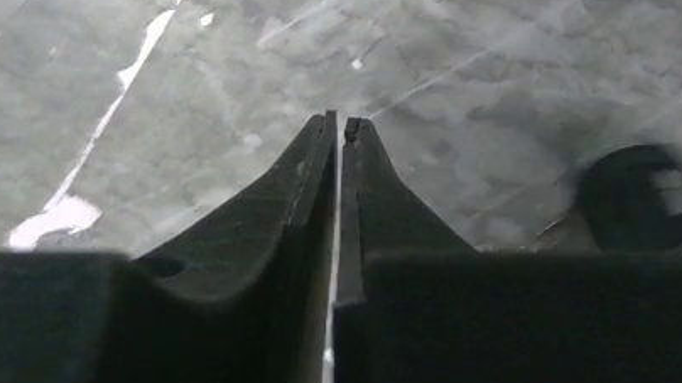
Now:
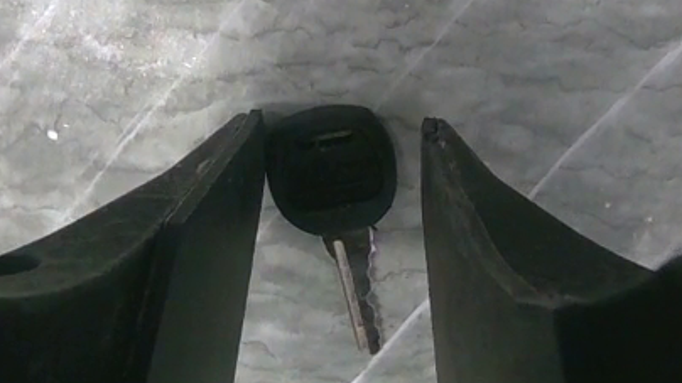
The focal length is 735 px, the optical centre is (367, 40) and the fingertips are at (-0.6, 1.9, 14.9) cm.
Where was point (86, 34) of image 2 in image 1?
out of view
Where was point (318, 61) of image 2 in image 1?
[608, 73]
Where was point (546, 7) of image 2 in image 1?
out of view
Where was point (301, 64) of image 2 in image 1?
[593, 71]
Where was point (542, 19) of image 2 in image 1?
out of view
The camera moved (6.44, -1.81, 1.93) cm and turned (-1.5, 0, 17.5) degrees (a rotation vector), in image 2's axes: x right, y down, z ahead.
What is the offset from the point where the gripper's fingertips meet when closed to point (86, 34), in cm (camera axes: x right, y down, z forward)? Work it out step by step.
Same point in image 1: out of view, so can't triangulate
Depth ≈ 14.6 cm
Right of the camera = (x − centre x) × depth ÷ focal length = (86 − 367) × 14.6 ÷ 735 = -5.6 cm
Down from the camera = (y − centre y) × depth ÷ focal length = (34 − 40) × 14.6 ÷ 735 = -0.1 cm
From the fingertips = (right, down, depth) − fingertips = (-5.6, -0.1, 14.6) − (-0.6, 1.9, 14.9) = (-5.0, -2.0, -0.3) cm
Between the fingers? no
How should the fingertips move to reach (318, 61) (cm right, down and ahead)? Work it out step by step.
Same point in image 1: (608, 73)
Lens distortion: small
Corrected for the turn = (608, 73) rotated by (1.5, 0, -17.5) degrees = (604, -20)
Shift in x = 604 − 318 = 286 px
Pixels from centre = 604 − 367 = 237 px
Depth = (focal length × move right − pixels from centre × move ahead) ÷ shift = (735 × 6.44 − 237 × 1.93) ÷ 286 = (4733.4 − 457.41) ÷ 286 = 4275.99 ÷ 286 = 15.0 cm
Right of the camera = (x − centre x) × depth ÷ focal length = (318 − 367) × 15.0 ÷ 735 = -1.0 cm
Down from the camera = (y − centre y) × depth ÷ focal length = (61 − 40) × 15.0 ÷ 735 = 0.4 cm
From the fingertips = (right, down, depth) − fingertips = (-1.0, 0.4, 15.0) − (-0.6, 1.9, 14.9) = (-0.4, -1.5, 0.1) cm
Between the fingers? maybe
